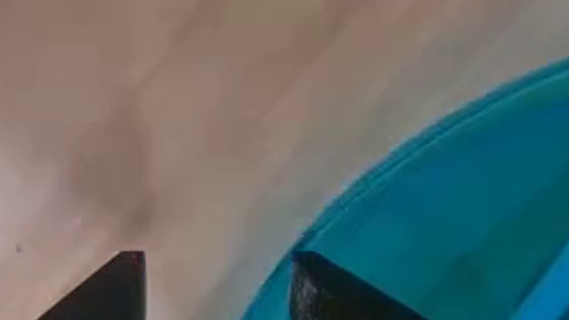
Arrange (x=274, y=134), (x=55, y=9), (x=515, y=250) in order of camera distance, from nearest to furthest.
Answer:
(x=55, y=9) → (x=274, y=134) → (x=515, y=250)

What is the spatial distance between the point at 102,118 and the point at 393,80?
1.82 inches

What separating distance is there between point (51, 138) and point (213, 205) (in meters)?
0.030

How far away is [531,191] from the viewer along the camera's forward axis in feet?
0.417

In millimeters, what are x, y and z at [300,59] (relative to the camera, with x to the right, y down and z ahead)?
(2, -15, 102)

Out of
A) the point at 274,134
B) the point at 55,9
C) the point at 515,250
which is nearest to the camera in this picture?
the point at 55,9

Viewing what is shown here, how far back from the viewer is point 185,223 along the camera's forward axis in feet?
0.369

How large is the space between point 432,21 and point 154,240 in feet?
0.187

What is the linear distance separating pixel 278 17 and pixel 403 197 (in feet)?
0.140

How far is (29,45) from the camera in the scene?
87 mm

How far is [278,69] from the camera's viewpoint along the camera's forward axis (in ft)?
0.332

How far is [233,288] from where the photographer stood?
12.4 centimetres

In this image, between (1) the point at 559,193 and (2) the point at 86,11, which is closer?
(2) the point at 86,11

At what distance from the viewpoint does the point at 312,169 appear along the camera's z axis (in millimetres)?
113

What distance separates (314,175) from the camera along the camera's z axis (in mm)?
114

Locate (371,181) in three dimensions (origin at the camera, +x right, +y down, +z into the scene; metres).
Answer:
(0.014, 0.004, 0.118)

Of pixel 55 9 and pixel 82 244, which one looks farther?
pixel 82 244

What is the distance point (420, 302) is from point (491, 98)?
4.4 centimetres

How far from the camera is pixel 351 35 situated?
10.2 centimetres

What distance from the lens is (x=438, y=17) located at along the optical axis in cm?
10.4

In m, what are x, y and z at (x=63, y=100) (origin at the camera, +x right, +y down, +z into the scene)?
(-0.033, -0.009, 0.093)

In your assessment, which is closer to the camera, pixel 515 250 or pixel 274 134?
pixel 274 134

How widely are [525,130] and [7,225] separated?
8.9 centimetres
